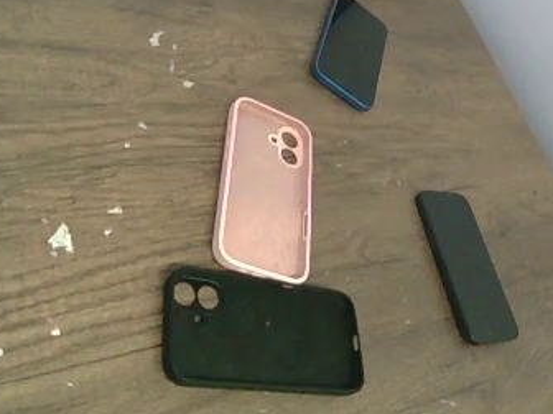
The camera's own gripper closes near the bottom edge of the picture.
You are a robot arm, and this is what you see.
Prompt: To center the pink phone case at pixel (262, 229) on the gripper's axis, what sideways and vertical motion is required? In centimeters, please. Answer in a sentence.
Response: The sideways and vertical offset from the gripper's axis to the pink phone case at pixel (262, 229) is 0.8 cm left and 17.2 cm down.

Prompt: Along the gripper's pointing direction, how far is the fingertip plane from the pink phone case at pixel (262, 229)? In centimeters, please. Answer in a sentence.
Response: Measured along the approach axis, the fingertips are short of the pink phone case at pixel (262, 229) by 34.8 cm.

